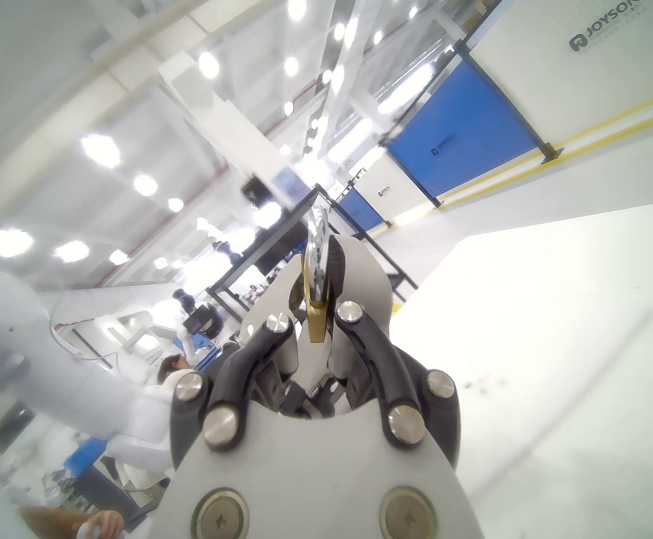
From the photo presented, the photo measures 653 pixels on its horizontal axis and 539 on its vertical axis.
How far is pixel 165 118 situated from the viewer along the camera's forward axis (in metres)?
2.708

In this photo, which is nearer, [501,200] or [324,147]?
[501,200]

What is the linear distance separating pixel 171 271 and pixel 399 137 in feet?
17.111

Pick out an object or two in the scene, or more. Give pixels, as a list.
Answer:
- padlock (317, 319)

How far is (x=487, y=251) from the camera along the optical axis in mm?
529

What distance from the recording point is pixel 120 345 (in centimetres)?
442.3

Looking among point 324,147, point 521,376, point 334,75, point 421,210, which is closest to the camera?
point 521,376

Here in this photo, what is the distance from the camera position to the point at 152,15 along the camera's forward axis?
74.75 inches

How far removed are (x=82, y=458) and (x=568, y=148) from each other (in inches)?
158.55

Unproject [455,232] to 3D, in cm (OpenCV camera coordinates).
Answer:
(127.1, -25.8, 233.0)

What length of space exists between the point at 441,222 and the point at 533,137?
1.137m

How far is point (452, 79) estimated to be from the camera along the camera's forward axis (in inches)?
78.13

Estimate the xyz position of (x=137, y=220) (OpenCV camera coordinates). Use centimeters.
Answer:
(-289.6, -61.2, 373.9)

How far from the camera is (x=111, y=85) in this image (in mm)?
1831

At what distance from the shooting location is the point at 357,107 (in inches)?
188.78

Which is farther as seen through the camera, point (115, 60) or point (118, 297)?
point (118, 297)

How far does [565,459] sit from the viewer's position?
0.188m

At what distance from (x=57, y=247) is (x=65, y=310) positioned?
4.255 feet
